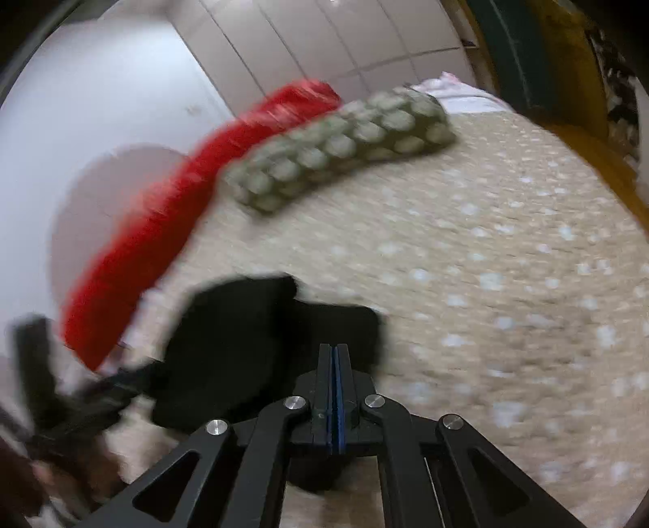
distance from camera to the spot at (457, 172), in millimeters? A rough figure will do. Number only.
266
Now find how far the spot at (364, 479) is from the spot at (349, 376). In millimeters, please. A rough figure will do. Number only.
80
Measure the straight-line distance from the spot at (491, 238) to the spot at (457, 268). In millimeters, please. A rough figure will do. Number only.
46
